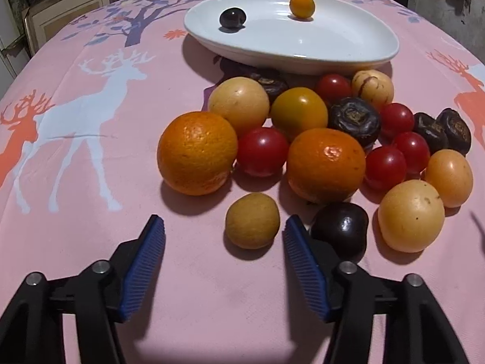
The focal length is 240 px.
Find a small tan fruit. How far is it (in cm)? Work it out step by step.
Position in the image: (252, 220)
Endpoints: (225, 221), (280, 221)
Size in the image = 280 - 225 = 55 px
Physical size ~ 2.6 cm
Depth = focal length * physical size / size in the image = 240 * 2.6 / 55 = 11.3 cm
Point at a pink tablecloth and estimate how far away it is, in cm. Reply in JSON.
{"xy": [70, 176], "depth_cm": 15.7}
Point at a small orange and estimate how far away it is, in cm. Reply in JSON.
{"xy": [302, 5], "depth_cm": 27.0}
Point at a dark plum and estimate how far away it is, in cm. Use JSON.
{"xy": [340, 227], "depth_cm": 9.9}
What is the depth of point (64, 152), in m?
0.17
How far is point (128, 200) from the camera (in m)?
0.14
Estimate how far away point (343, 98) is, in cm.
15.9
